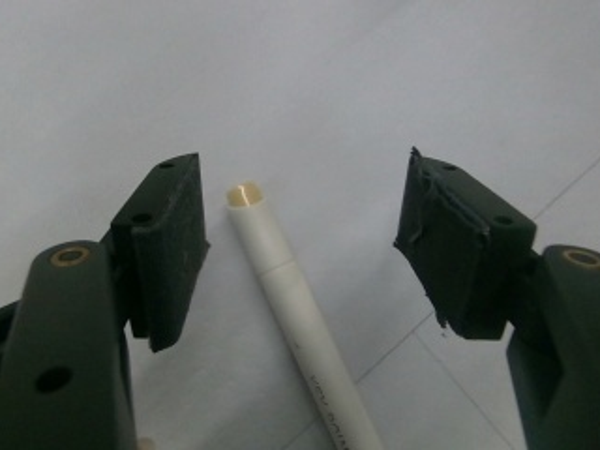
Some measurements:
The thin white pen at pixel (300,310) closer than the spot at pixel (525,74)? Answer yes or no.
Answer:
Yes.
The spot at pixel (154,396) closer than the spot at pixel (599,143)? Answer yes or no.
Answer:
Yes.
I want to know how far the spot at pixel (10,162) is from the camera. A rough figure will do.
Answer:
129mm.
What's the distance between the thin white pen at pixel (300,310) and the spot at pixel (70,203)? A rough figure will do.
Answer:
83mm.
